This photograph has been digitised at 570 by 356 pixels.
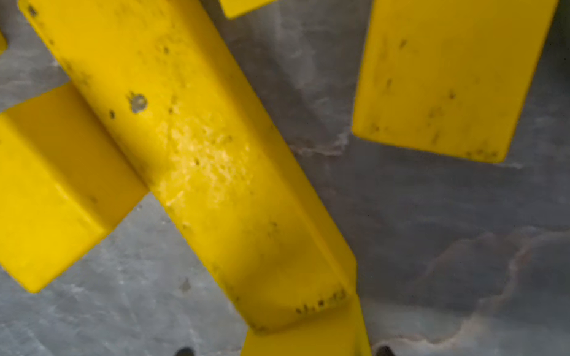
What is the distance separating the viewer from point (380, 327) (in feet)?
0.40

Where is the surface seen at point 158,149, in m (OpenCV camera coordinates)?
(-0.028, -0.006, 0.090)

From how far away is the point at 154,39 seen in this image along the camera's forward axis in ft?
0.26

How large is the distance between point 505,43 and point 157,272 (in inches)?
4.15

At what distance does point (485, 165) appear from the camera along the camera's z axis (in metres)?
0.10

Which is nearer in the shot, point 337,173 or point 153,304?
point 337,173

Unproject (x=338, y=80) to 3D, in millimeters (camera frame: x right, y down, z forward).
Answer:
(12, -21, 92)

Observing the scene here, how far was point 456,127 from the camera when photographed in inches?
3.03

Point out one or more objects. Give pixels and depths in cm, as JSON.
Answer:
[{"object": "long yellow bar", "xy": [185, 127], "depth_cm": 8.7}]

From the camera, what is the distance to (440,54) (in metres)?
0.07

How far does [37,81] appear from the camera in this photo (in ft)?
0.34

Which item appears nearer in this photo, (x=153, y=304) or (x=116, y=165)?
(x=116, y=165)

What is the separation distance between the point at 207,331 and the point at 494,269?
0.08 m

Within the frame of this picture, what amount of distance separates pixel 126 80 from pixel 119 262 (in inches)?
2.45

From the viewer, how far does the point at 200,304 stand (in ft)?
0.42

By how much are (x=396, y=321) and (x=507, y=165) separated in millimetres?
50

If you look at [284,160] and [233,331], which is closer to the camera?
[284,160]

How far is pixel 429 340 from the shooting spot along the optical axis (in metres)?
0.12
